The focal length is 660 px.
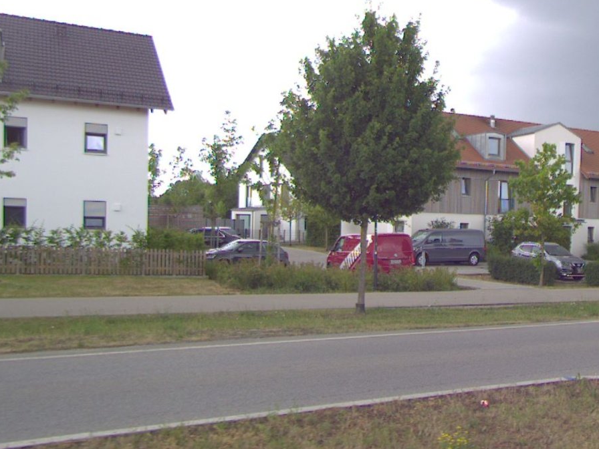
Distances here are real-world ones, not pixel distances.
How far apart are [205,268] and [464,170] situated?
22774 mm

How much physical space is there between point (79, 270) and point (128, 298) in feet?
20.8

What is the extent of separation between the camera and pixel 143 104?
27709mm

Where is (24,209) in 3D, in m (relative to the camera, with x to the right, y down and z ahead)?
(-10.10, -0.52, 26.33)

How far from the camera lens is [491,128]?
4289cm

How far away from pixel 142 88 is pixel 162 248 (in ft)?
23.5

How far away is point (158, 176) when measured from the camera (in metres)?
51.0

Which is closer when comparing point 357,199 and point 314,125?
point 314,125

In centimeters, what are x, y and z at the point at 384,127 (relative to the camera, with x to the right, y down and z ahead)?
(186, -202, 1413)

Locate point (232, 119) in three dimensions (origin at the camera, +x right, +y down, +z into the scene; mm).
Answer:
(-3163, -4926, 33241)

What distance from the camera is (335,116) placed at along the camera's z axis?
567 inches

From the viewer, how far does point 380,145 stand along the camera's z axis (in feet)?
44.1

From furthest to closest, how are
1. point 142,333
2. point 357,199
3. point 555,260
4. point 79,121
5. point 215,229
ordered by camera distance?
point 215,229 > point 555,260 > point 79,121 > point 357,199 > point 142,333

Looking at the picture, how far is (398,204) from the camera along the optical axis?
14.6 metres

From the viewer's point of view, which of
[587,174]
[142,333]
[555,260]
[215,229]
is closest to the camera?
[142,333]

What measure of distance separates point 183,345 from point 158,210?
116 feet

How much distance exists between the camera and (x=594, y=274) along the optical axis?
84.0 ft

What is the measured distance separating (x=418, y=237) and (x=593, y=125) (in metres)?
27.3

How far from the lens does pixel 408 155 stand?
13727 mm

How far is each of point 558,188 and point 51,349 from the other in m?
22.0

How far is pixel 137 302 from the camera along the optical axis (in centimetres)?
1616

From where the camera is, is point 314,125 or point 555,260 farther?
point 555,260

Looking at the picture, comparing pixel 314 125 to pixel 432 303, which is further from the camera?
pixel 432 303
